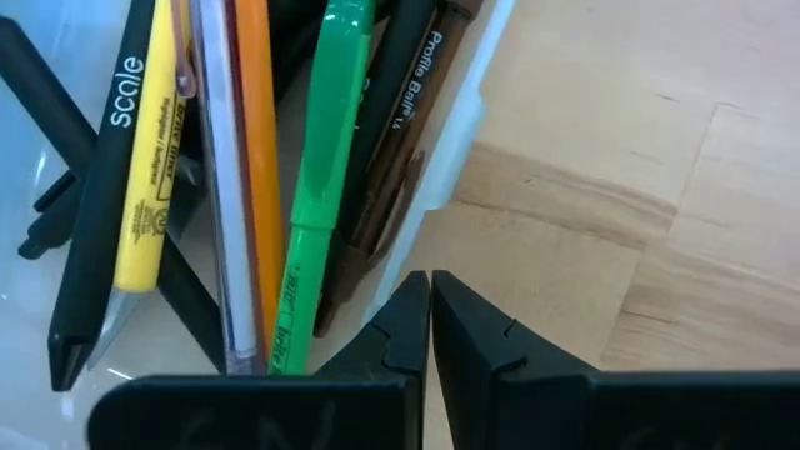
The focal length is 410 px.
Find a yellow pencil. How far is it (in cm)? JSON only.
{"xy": [143, 188], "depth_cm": 9.5}
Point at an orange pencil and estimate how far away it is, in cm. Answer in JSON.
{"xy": [256, 163], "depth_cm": 9.1}
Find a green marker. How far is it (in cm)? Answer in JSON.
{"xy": [313, 188], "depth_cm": 9.4}
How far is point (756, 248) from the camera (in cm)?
11.5
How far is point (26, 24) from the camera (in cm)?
12.5
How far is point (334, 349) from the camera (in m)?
0.124
